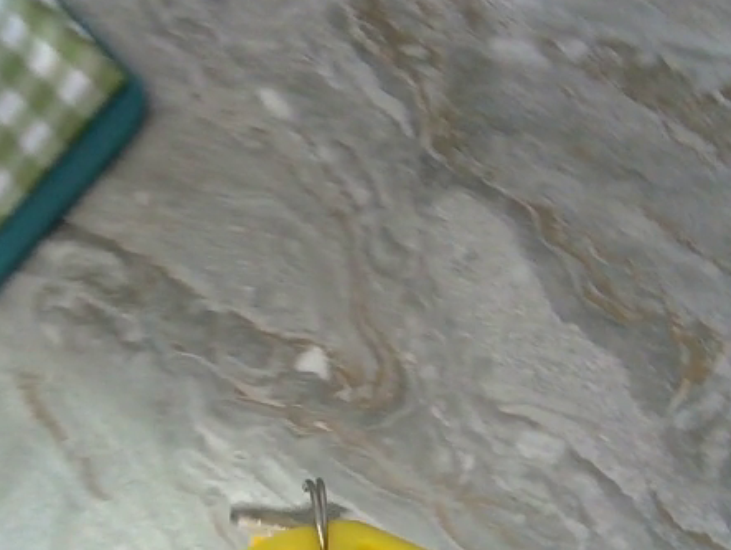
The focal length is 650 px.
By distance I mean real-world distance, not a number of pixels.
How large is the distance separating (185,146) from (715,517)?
1.249 ft

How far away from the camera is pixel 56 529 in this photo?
397 mm

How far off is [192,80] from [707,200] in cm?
33.6

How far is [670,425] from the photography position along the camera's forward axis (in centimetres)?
31.9

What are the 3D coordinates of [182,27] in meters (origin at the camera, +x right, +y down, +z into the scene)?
(-0.136, -0.183, 0.478)

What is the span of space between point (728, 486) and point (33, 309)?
17.32 inches

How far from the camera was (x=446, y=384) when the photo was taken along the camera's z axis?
0.35 meters

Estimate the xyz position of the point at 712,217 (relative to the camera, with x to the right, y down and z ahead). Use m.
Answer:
(0.174, -0.029, 0.340)

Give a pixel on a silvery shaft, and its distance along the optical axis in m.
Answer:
(274, 516), 0.360 m

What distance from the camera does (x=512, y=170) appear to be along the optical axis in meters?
0.38

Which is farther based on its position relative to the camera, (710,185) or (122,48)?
(122,48)

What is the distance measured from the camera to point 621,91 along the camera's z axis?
0.37 metres

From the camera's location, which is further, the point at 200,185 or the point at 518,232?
the point at 200,185

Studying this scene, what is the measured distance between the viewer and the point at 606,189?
0.36 meters

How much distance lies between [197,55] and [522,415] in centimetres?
33.4

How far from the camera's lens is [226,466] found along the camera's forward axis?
1.235 ft

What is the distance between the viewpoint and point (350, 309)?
381 millimetres

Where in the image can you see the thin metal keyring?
[317,509]

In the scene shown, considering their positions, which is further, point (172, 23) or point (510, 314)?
point (172, 23)
